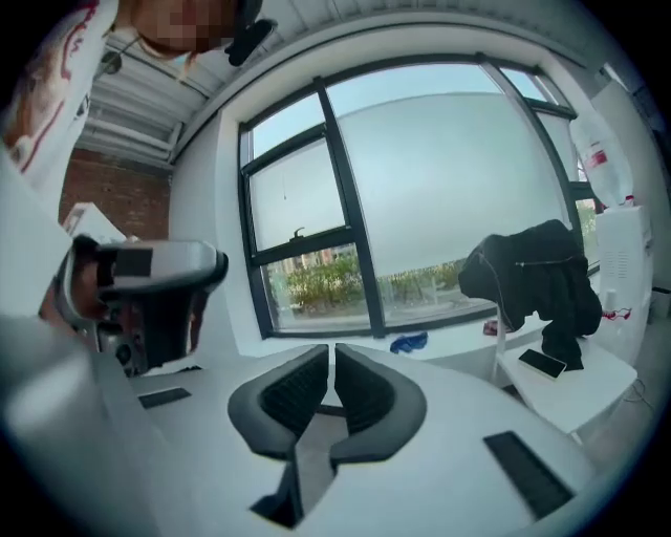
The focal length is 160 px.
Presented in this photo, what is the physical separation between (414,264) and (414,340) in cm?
43.6

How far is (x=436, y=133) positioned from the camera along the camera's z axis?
77.4cm

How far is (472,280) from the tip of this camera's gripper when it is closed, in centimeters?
64.9

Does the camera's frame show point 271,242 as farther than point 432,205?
Yes

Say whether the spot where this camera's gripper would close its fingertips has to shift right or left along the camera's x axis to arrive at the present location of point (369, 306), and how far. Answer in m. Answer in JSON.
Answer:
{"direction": "right", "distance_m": 0.209}

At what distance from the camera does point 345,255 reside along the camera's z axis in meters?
1.045

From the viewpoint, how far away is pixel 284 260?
120.2cm

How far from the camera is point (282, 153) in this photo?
3.526 ft

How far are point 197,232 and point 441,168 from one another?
184.9cm

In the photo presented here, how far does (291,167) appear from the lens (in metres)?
1.085

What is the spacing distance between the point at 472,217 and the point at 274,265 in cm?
144.8

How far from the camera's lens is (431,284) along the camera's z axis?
87.6 centimetres

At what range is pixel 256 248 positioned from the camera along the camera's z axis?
3.961 ft

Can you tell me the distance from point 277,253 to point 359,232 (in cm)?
62.5

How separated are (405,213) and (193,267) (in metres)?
1.020

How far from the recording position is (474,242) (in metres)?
0.773

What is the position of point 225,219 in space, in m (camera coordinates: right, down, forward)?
(-0.831, -0.354, 1.038)

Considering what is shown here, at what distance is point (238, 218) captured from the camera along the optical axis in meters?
1.161

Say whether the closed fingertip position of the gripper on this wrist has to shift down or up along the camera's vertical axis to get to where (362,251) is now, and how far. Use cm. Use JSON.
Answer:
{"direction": "up", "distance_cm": 14.0}

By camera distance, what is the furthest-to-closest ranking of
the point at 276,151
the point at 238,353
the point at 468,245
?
the point at 276,151, the point at 238,353, the point at 468,245

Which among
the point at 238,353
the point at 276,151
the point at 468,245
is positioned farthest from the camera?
the point at 276,151

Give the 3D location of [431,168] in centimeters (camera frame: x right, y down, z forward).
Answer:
(61.0, -62.1, 81.7)

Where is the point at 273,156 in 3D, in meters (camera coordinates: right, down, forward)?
(-0.506, -0.893, 1.090)

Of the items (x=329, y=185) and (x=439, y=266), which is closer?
(x=439, y=266)

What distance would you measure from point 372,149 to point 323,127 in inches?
16.19

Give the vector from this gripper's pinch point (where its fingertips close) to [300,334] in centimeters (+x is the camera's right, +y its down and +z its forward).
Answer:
(-25.0, 44.9, 99.4)

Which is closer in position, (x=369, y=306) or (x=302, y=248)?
(x=369, y=306)
